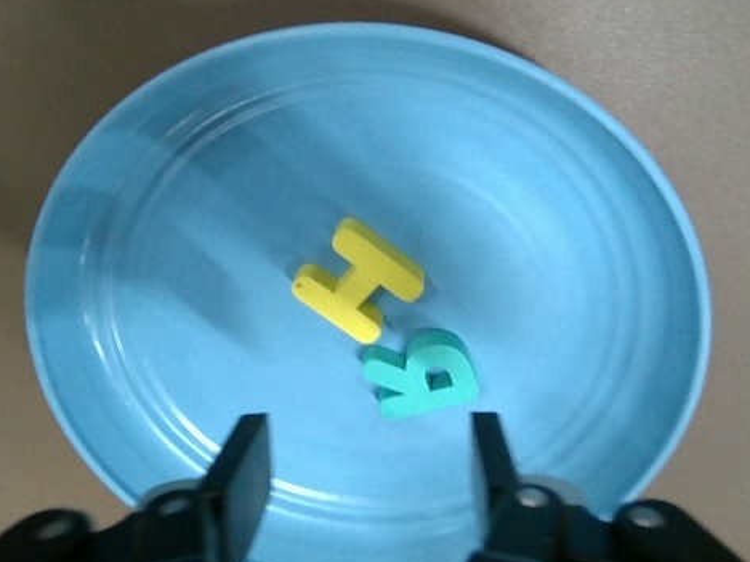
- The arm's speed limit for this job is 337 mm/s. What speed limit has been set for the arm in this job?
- 337 mm/s
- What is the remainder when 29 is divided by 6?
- The remainder is 5.
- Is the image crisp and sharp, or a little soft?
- The image is a little soft, without crisp fine detail.
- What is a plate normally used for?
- Serving or holding food
- the 3d offset from hand to the blue plate seen at (183,149) in hand frame
Report lengths in millimeters.
- Approximately 51 millimetres to the left, 77 millimetres up and 14 millimetres forward.
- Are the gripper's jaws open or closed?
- Open
